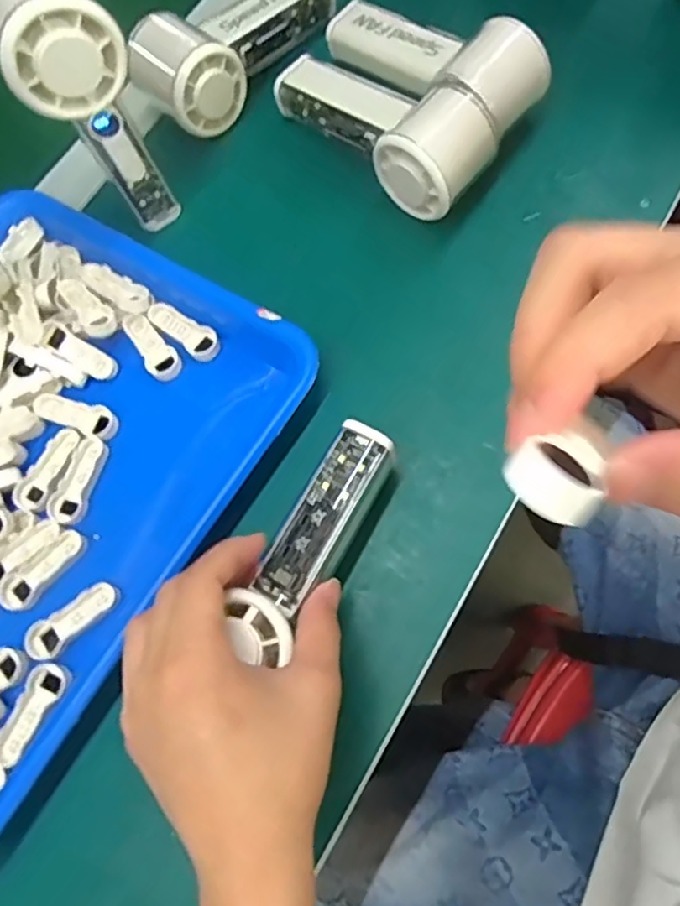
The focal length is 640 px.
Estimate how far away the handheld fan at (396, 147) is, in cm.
41.4
